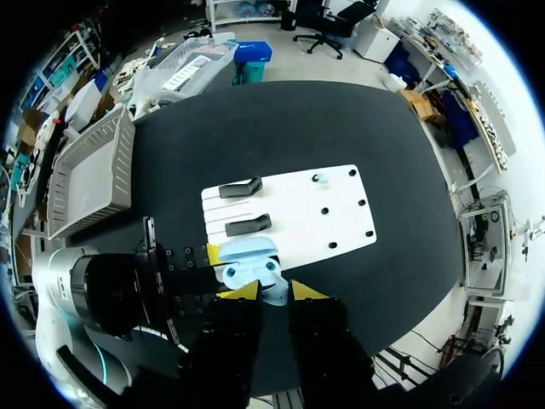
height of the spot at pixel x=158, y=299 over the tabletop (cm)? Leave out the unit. 15
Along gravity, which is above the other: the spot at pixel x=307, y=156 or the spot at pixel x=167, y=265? spot at pixel x=167, y=265
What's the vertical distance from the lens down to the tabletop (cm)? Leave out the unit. 30
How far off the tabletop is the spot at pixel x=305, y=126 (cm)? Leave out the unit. 0
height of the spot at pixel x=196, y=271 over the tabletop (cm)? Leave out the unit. 14
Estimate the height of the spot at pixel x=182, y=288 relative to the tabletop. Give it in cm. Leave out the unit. 14
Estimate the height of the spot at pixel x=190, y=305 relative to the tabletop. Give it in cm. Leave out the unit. 14
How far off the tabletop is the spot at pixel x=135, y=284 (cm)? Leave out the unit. 15
